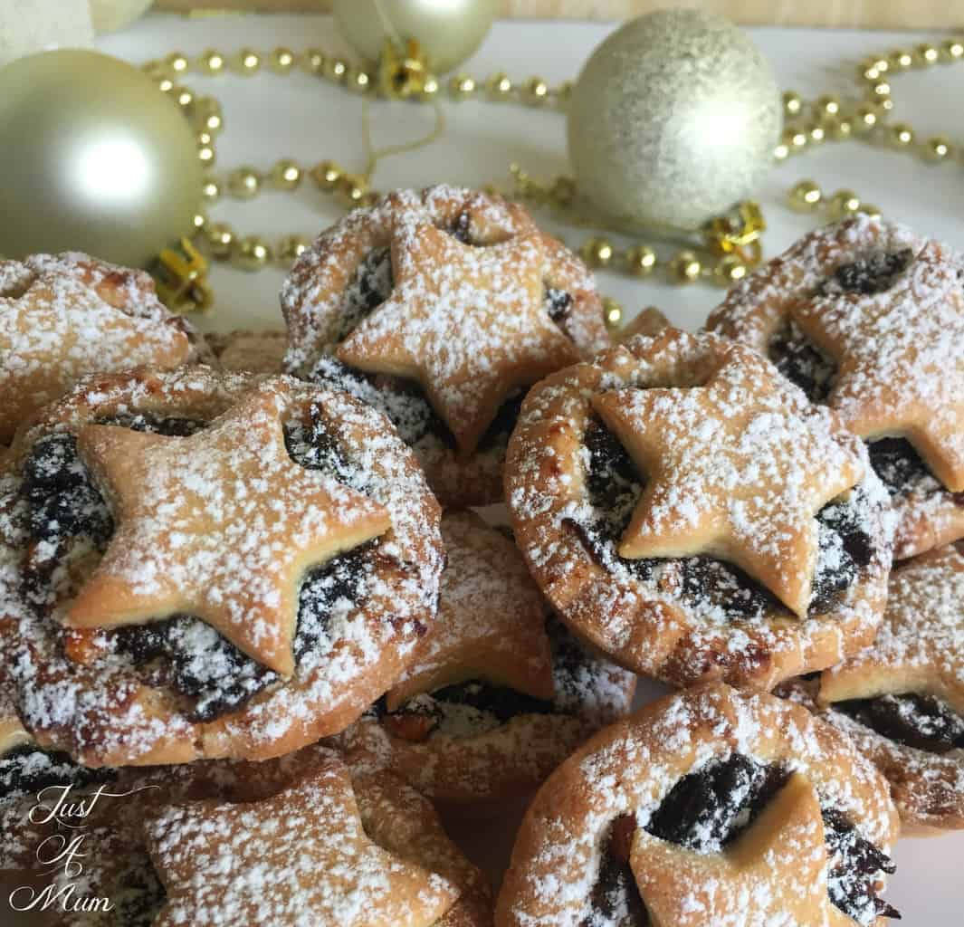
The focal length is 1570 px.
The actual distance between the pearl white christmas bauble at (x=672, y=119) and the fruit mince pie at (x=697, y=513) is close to 11.7 centimeters.
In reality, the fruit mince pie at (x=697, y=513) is 7.5 centimeters wide.
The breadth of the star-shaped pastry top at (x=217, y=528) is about 4.7 centimeters.
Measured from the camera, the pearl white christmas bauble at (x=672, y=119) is 35.4 centimeters away.
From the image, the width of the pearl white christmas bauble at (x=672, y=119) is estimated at 5.3 centimeters.
